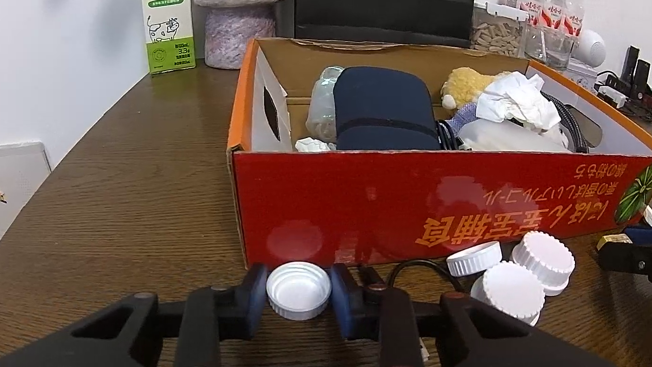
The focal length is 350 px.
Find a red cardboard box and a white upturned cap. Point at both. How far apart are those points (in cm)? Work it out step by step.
Red cardboard box: pixel (398, 211), depth: about 15.6 cm
White upturned cap: pixel (298, 290), depth: about 14.0 cm
Offset in the image plane: about 5.5 cm
Depth offset = 15.6 - 14.0 = 1.6 cm
Total distance = sqrt(offset in the image plane^2 + depth offset^2) = sqrt(5.5^2 + 1.6^2) = 5.7 cm
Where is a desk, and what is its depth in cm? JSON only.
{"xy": [114, 201], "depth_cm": 22.7}
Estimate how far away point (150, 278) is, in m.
0.172
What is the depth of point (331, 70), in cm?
27.4
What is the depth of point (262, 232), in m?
0.159
